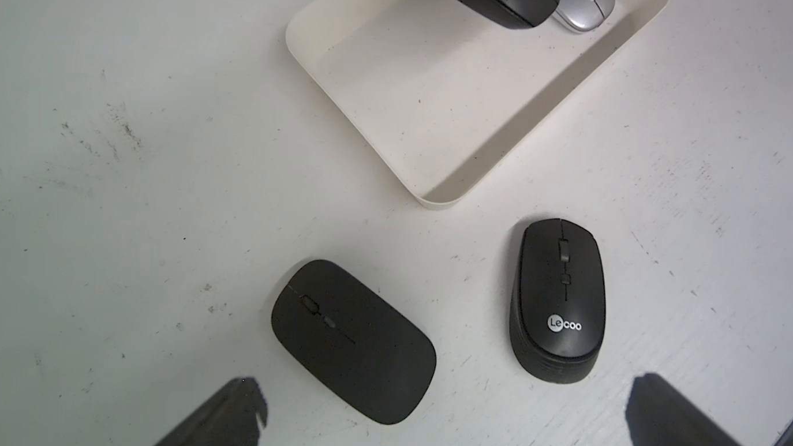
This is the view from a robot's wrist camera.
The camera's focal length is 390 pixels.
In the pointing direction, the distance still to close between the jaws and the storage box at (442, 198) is 19.2 cm.
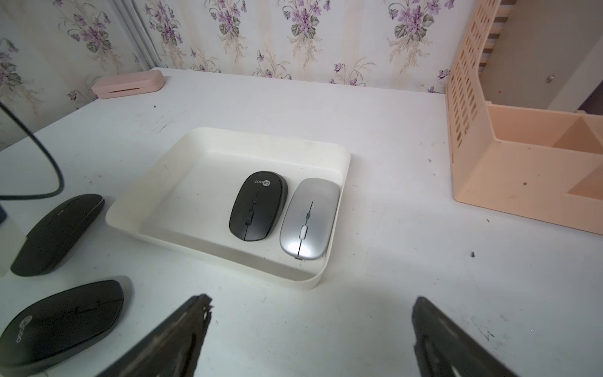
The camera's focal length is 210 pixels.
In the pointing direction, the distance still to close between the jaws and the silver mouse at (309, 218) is 14.4 cm.
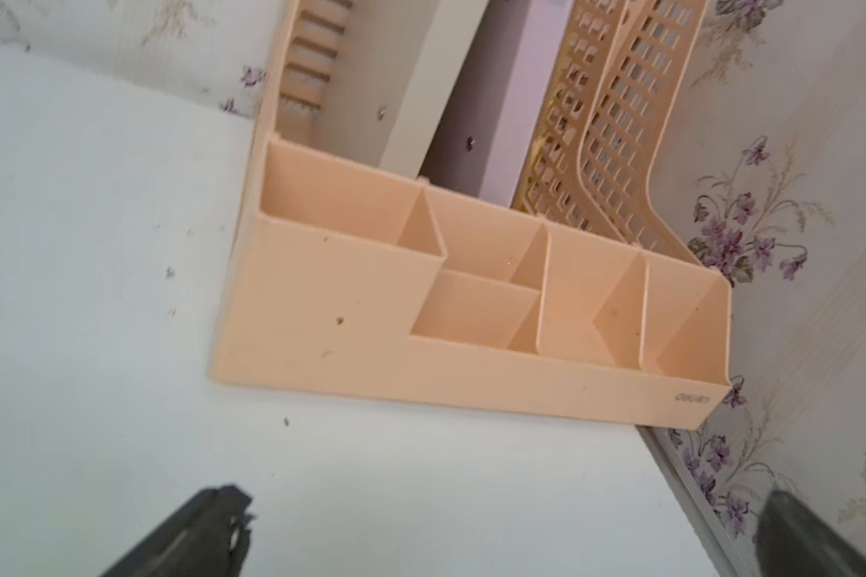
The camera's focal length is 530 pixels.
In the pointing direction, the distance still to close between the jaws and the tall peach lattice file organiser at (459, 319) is 18.3 cm.
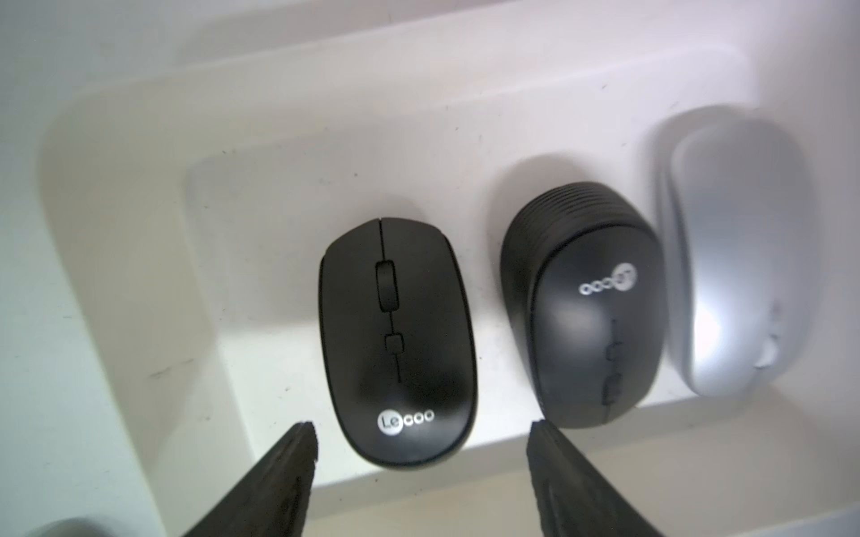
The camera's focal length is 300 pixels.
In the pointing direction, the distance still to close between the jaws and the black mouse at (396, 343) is 2.6 cm.
